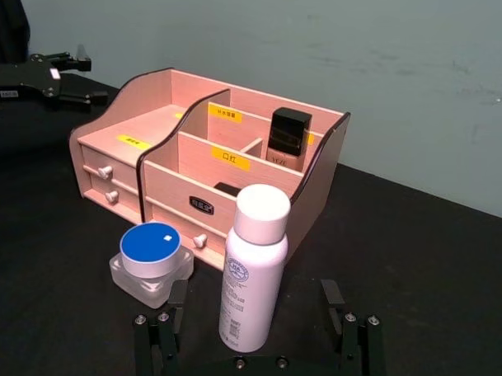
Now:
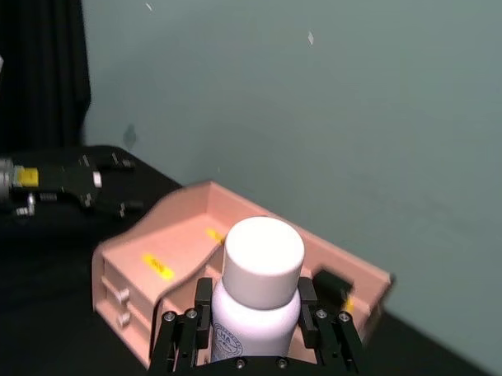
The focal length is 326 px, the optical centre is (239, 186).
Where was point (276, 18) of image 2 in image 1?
out of view
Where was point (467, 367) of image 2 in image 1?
[419, 194]
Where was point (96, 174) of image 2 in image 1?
[52, 70]
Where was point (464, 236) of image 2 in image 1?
[411, 79]
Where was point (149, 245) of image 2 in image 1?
[121, 128]
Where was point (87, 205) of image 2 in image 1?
[51, 95]
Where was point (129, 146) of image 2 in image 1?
hidden
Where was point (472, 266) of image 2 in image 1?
[420, 106]
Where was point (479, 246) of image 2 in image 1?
[424, 85]
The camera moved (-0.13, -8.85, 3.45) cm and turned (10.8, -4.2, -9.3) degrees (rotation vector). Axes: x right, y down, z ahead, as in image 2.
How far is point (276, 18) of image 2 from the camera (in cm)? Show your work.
Match in image 1: out of view, so can't triangulate
Estimated depth ≈ 53.7 cm
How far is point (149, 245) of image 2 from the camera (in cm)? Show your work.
Match in image 1: (121, 128)
Lens distortion: small
Corrected for the turn = (121, 128) rotated by (-10.8, 4.2, 9.3) degrees = (155, 175)
Disparity in y = 175 - 245 = -70 px
Pixels from centre = 175 - 186 = -11 px
Depth = (focal length * move down - pixels from centre * move ahead) / disparity = (326 * (-8.85) - (-11) * 3.45) / (-70) = (-2885.1 - (-37.95)) / (-70) = -2847.15 / (-70) = 40.7 cm
